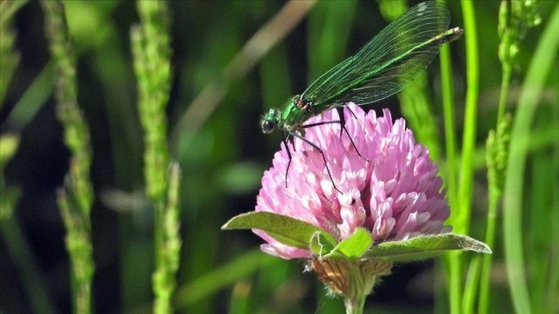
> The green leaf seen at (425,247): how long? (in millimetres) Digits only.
20
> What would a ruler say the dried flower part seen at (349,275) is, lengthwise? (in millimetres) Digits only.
13
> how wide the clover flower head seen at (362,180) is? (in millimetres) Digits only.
31
